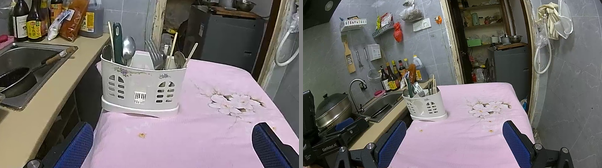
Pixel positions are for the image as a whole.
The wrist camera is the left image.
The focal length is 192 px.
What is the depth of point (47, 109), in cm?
36.7
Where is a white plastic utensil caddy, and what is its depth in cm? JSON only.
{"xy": [142, 89], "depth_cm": 40.0}
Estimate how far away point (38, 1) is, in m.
0.658
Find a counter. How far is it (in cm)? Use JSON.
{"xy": [30, 127], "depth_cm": 30.6}
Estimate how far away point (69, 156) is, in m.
0.078
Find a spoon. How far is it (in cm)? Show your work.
Position in the image: (128, 47)
Opposite edges: (129, 36), (129, 61)
Apparent span = 61 − 36 = 25 px
Physical span ≈ 5.8 cm
Distance = focal length × physical span ÷ apparent span = 192 × 5.8 ÷ 25 = 44.5 cm
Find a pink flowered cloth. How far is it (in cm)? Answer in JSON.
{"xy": [191, 164], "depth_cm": 32.4}
